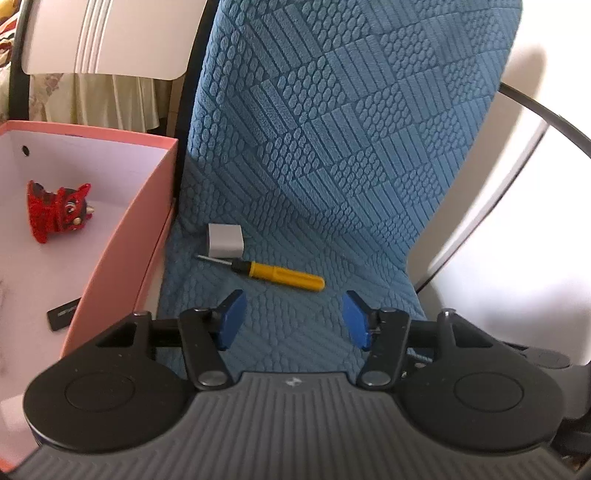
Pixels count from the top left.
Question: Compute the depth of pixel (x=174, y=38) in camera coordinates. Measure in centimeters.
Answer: Around 22.9 centimeters.

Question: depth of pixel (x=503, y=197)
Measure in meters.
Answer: Around 0.368 meters.

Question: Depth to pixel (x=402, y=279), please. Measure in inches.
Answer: Around 16.3 inches.

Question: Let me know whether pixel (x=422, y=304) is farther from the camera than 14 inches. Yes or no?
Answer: Yes.

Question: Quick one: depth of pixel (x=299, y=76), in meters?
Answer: Around 0.247 meters.

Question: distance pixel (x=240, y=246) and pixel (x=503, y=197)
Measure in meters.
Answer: Around 0.426 meters.

